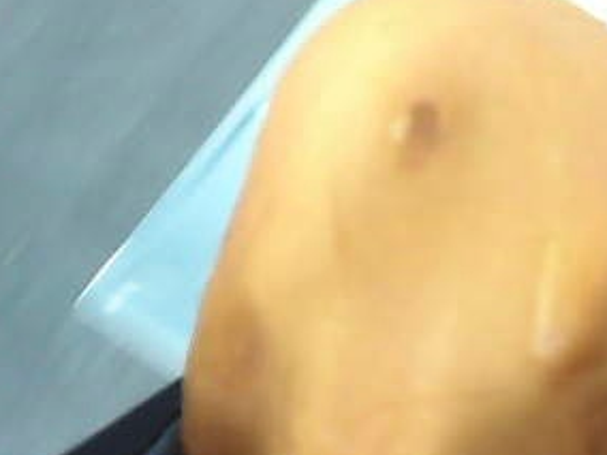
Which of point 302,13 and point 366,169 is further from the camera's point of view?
point 302,13

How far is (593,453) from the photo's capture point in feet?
0.297

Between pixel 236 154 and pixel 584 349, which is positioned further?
pixel 236 154

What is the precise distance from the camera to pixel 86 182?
1.195ft

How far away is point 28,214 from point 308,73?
0.926 ft

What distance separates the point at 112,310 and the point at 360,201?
0.895 ft

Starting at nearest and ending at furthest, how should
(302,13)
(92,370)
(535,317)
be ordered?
(535,317) → (92,370) → (302,13)

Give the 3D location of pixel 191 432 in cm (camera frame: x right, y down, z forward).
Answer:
(-1.2, 2.2, 10.8)

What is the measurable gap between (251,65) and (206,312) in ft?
0.895

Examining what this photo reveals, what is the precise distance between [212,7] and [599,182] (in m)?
0.307

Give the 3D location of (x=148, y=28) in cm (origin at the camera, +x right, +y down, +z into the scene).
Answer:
(-5.8, -7.6, 37.7)

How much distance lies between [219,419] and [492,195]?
0.038 metres

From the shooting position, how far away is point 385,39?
9.3 centimetres

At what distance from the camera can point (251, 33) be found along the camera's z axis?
373mm

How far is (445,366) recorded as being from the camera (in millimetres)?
85

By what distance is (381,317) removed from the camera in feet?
0.286

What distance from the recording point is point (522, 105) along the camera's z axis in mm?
89

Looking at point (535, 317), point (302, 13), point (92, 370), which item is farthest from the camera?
point (302, 13)

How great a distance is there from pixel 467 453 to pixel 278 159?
34 millimetres

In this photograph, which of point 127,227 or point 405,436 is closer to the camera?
point 405,436

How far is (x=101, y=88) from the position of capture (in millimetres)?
373

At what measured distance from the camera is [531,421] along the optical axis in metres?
0.086

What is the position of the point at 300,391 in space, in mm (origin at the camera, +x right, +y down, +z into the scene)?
(0, 15, 91)
